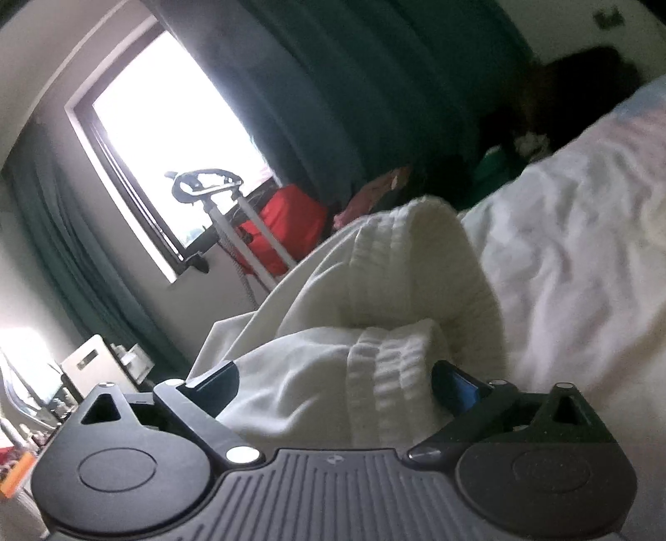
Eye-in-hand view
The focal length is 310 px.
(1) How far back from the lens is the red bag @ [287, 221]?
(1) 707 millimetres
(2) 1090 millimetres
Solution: 2
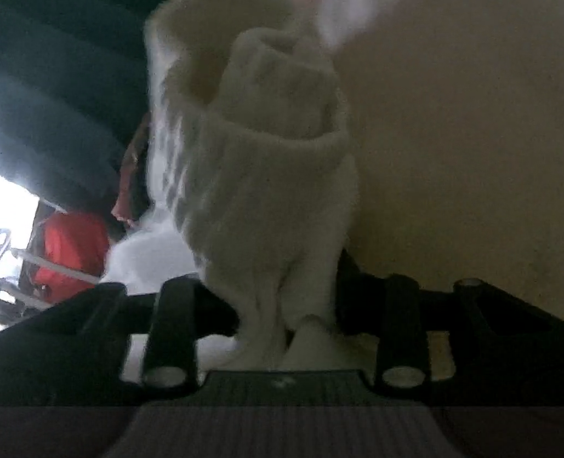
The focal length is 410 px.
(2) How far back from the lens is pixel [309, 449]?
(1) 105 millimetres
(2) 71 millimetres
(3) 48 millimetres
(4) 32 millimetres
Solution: 3
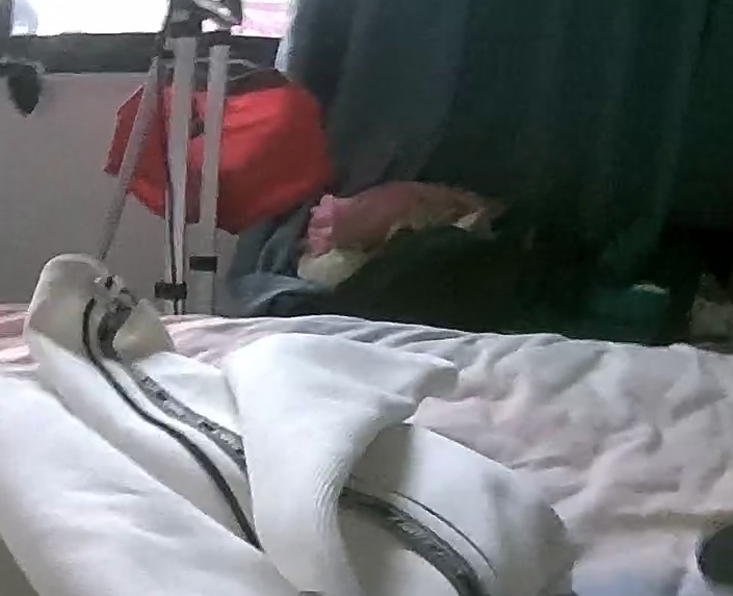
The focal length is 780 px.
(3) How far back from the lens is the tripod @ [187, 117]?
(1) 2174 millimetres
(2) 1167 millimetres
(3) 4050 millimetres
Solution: 2
